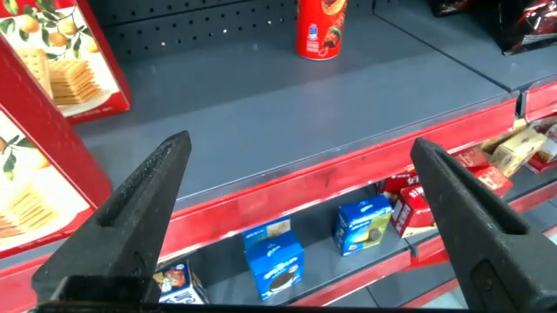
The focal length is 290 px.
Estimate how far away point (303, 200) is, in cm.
27.7
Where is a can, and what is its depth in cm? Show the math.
Location: (319, 28)
Edge pixels: (296, 28), (342, 30)
Size in the image = √((342 − 296)² + (30 − 28)²) = 46 px
Physical size ≈ 6.2 cm
Distance = focal length × physical size ÷ size in the image = 290 × 6.2 ÷ 46 = 39.1 cm
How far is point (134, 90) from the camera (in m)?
0.367
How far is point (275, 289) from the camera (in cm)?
56.3
